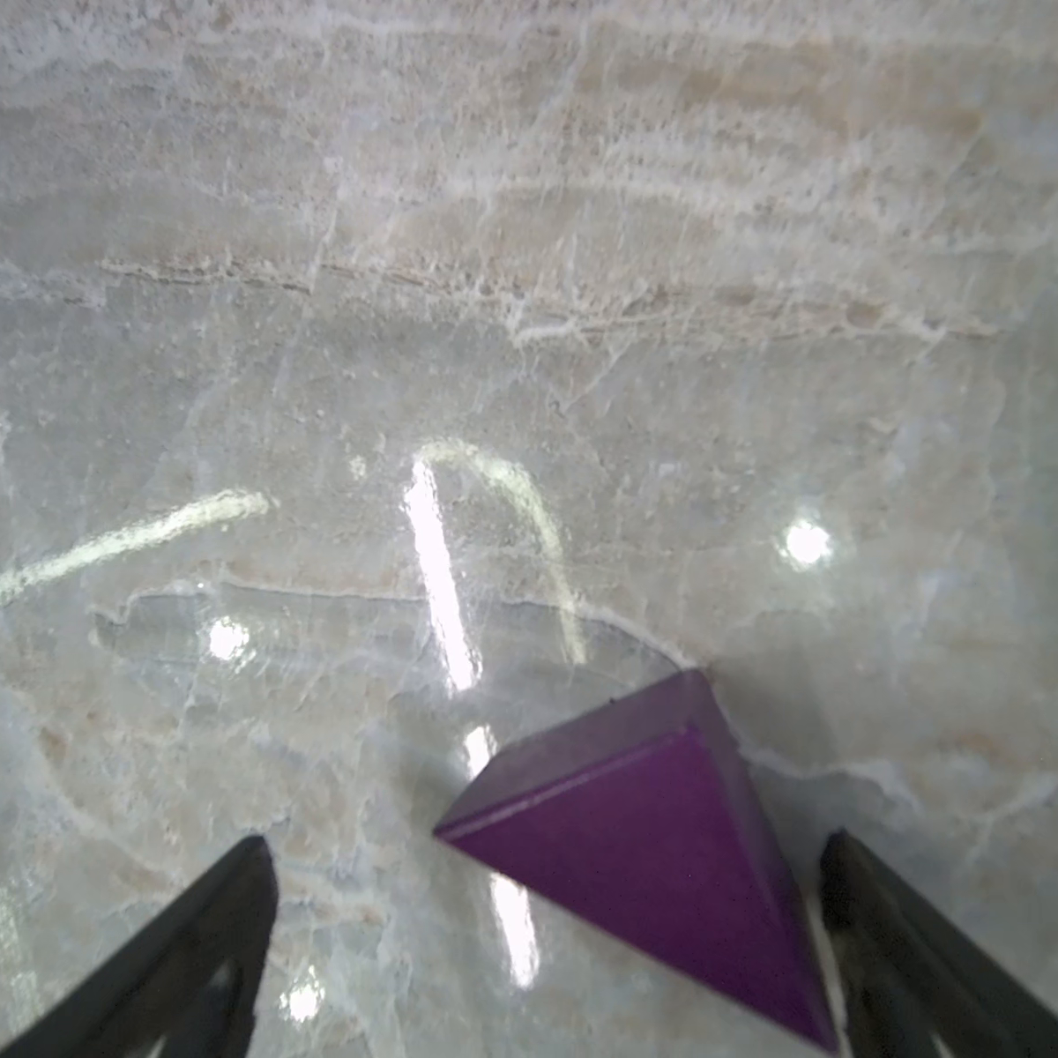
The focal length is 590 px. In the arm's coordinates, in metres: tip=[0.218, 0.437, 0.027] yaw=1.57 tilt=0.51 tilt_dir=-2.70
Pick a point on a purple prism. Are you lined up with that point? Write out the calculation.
Purple prism: at (614, 813)
Where the gripper would land: (560, 867)
Offset right in the picture ≈ 0.011 m
Offset up in the picture ≈ 0.015 m
Picture right, in the arm's axes = (cos(yaw), sin(yaw)) = (cos(1.57), sin(1.57)) = (0.001, 1.000)
Picture up, in the arm's axes = (-sin(yaw), cos(yaw)) = (-1.000, 0.001)
Move = offset right * picture right + offset up * picture up = 0.011 * (0.001, 1.000) + 0.015 * (-1.000, 0.001) = (-0.015, 0.011) m
New position = tip + move = (0.218, 0.437) + (-0.015, 0.011) = (0.203, 0.448) m
Distance to move = sqrt((-0.015)^2 + 0.011^2) = 0.019 m
Lined up (within 0.02 m)? 0.019 < 0.02, so yes
